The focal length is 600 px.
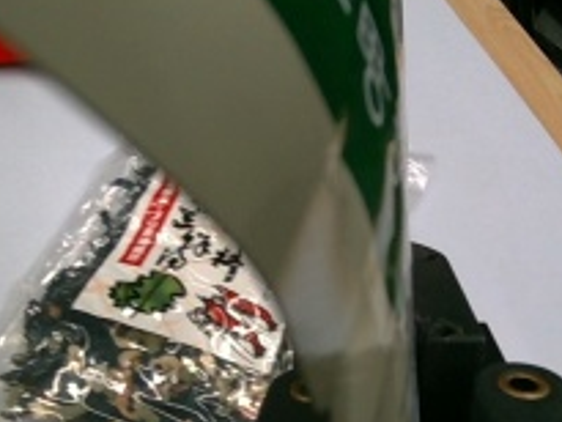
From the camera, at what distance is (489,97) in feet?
1.485

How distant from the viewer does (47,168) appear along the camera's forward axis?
373mm

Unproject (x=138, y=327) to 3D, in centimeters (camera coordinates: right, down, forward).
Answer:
(-6.7, 5.6, 28.6)

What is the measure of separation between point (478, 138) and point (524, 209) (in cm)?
6.6

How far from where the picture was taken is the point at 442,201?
386mm

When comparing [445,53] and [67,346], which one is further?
[445,53]

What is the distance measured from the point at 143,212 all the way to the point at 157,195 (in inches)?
0.51

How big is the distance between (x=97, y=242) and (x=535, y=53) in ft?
1.308

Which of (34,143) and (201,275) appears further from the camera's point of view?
(34,143)

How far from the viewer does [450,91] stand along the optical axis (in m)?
0.451

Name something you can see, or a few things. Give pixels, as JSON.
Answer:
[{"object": "packet", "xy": [302, 97]}]

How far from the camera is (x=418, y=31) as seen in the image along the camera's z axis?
1.609 feet

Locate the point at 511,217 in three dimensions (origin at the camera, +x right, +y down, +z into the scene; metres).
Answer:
(0.153, 0.004, 0.383)

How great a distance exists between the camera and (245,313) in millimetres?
298

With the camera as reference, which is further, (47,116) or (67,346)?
(47,116)

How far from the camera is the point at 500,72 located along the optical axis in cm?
47.0

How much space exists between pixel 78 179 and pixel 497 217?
0.868 feet

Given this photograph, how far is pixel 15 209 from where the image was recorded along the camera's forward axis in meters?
0.353
